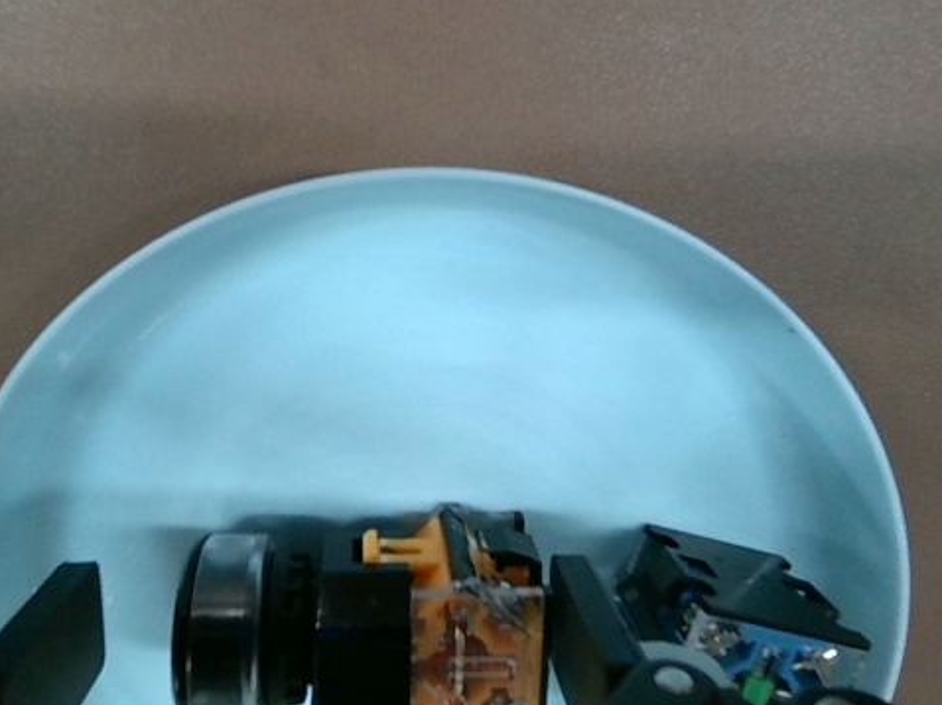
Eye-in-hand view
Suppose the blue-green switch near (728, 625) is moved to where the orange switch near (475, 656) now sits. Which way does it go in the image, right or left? Left
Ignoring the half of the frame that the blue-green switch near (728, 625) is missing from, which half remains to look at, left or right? Right
